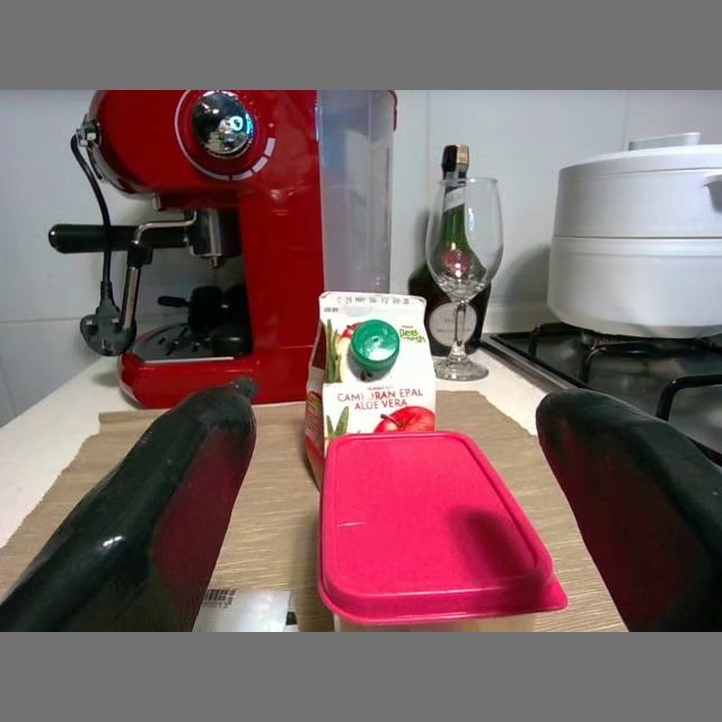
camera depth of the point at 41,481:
28 centimeters
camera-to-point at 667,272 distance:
42 centimeters
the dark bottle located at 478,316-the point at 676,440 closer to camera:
the point at 676,440
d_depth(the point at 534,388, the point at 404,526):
31 centimeters
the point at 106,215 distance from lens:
42 centimeters
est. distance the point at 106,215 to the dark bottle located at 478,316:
40 centimeters
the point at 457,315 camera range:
49 centimeters
